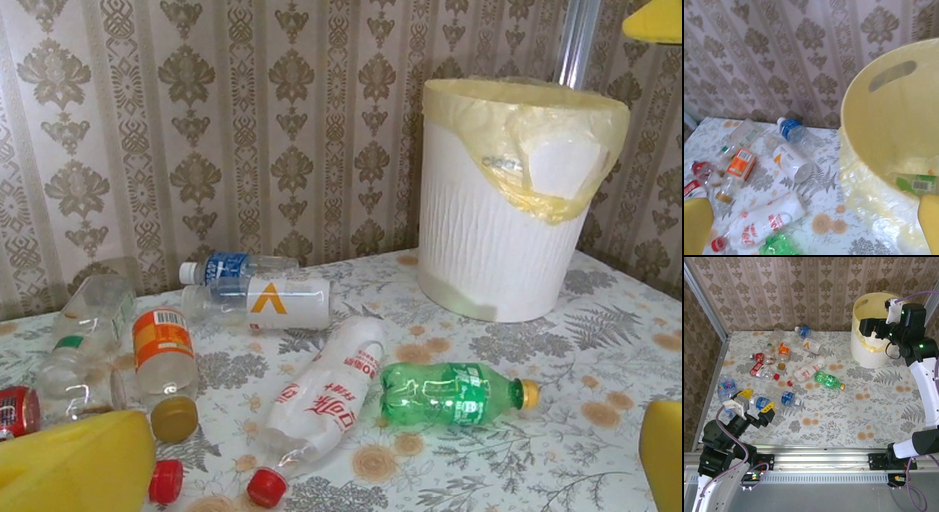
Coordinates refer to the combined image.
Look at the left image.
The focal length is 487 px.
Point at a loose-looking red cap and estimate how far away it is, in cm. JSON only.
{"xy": [166, 481], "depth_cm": 37.4}
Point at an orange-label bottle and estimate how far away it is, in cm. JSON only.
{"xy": [163, 347], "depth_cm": 48.6}
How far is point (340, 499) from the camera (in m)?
0.41
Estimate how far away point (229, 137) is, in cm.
66.8
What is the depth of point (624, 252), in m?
0.93
